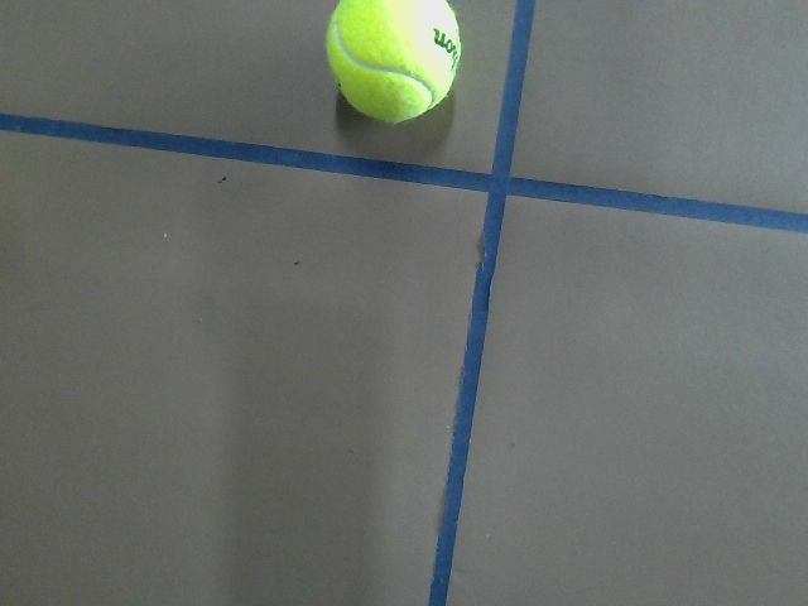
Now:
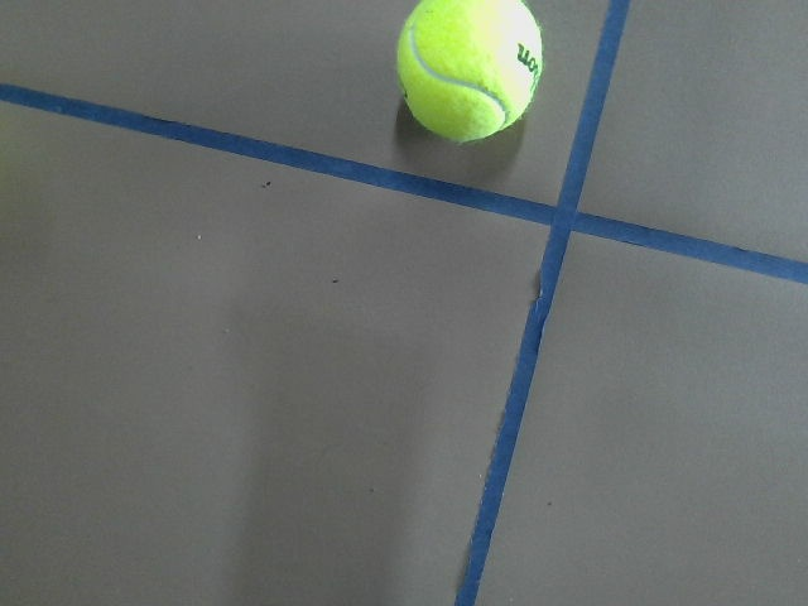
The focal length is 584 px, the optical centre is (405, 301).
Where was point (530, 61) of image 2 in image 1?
[447, 43]
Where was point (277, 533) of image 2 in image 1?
[268, 501]
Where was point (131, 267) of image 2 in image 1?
[104, 270]
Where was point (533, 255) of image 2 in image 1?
[474, 221]
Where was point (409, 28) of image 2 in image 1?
[334, 23]
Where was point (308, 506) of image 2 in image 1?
[294, 473]
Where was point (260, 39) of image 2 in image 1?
[202, 45]
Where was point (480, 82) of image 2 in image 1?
[402, 67]
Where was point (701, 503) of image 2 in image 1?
[647, 428]
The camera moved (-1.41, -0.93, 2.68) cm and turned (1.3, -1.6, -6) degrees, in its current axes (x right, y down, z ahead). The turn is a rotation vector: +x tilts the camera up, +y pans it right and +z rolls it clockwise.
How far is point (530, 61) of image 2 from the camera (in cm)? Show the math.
In image 1: (447, 43)
Lens distortion: small
With the camera's turn undone = (447, 43) rotated by (-1.3, 1.6, 6) degrees = (489, 64)
Parallax in x = 489 - 530 = -41 px
Pixels from centre = 489 - 405 = 84 px
Depth = (focal length * move right - pixels from centre * move ahead) / parallax = (584 * (-1.41) - 84 * 2.68) / (-41) = (-823.44 - 225.12) / (-41) = -1048.56 / (-41) = 25.6 cm
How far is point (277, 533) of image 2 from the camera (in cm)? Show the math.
In image 1: (268, 501)
Lens distortion: small
With the camera's turn undone = (268, 501) rotated by (-1.3, 1.6, 6) degrees = (263, 500)
Parallax in y = 500 - 533 = -33 px
Pixels from centre = 500 - 301 = 199 px
Depth = (focal length * move down - pixels from centre * move ahead) / parallax = (584 * (-0.93) - 199 * 2.68) / (-33) = (-543.12 - 533.32) / (-33) = -1076.44 / (-33) = 32.6 cm
